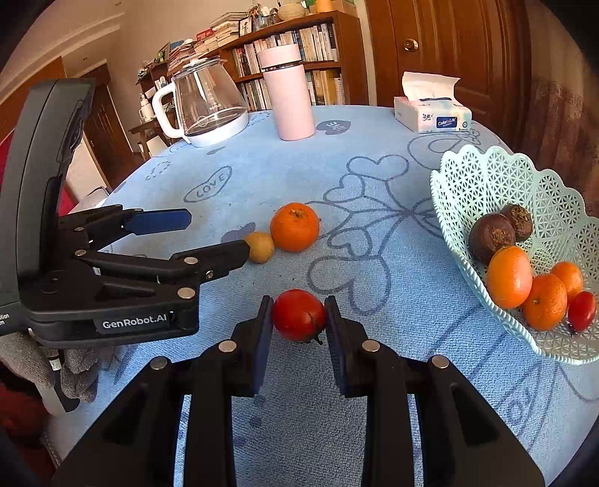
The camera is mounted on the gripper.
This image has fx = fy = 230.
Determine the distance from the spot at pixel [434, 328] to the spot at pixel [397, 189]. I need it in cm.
Approx. 14.8 cm.
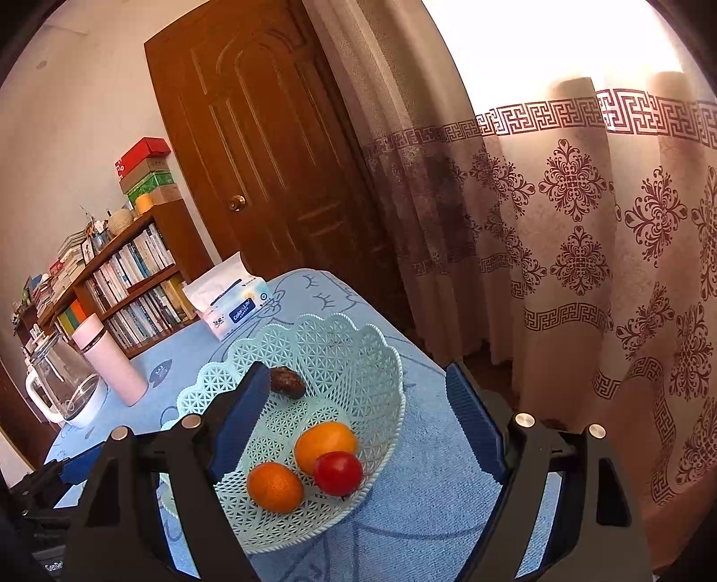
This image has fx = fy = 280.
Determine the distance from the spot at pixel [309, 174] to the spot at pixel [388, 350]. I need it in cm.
Approx. 108.6 cm.
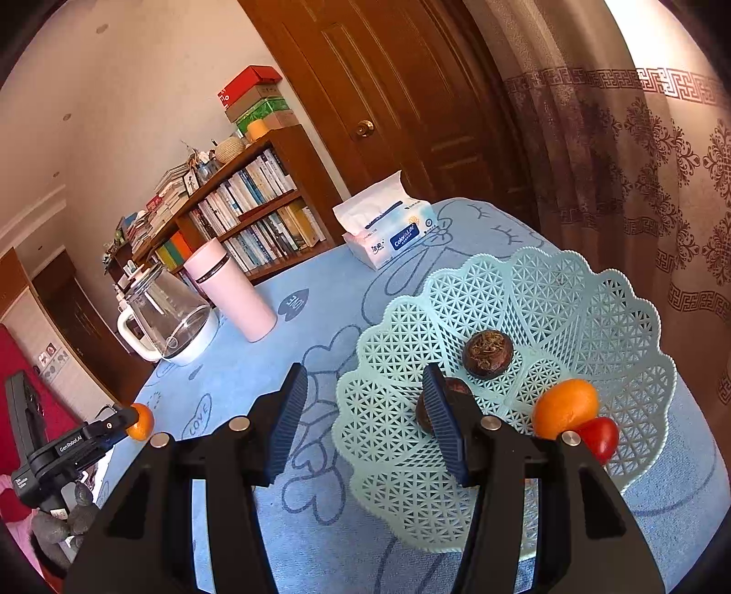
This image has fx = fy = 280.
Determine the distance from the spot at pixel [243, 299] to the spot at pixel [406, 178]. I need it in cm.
Approx. 95.8 cm.
